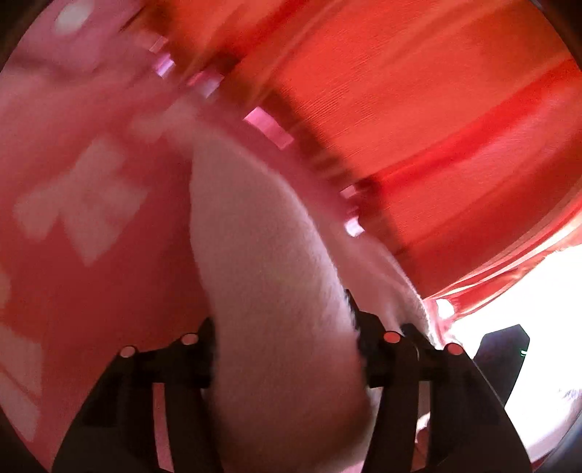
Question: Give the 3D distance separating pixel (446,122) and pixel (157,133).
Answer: Roughly 38.3 cm in a straight line.

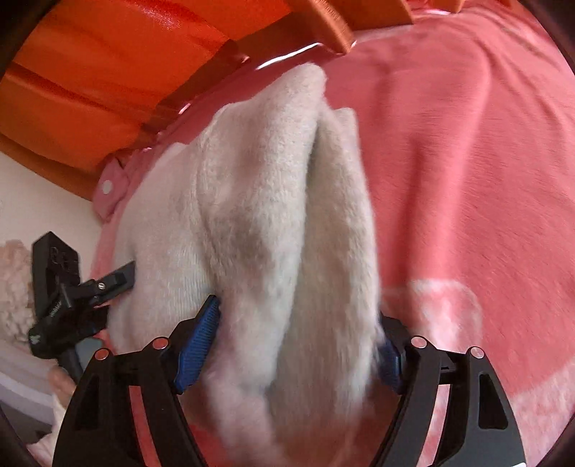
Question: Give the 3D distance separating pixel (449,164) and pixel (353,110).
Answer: Roughly 9.3 cm in a straight line.

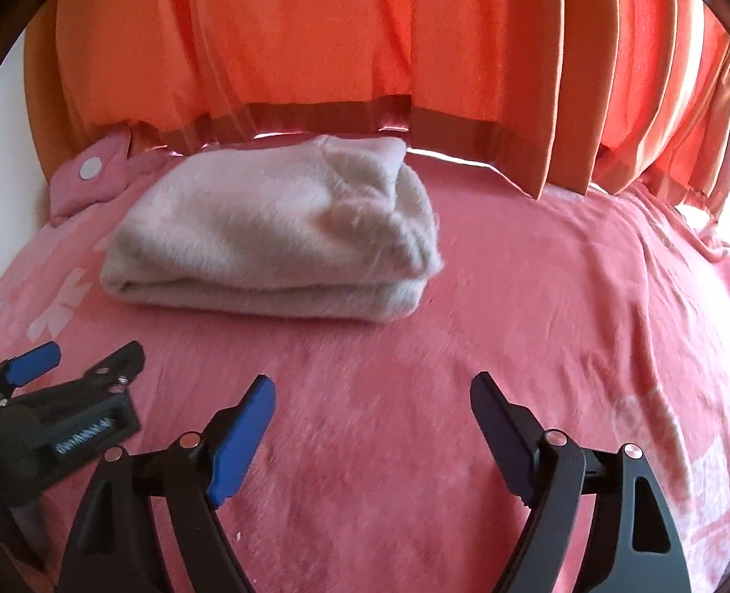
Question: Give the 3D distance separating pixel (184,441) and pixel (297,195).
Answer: Roughly 15.3 cm in a straight line.

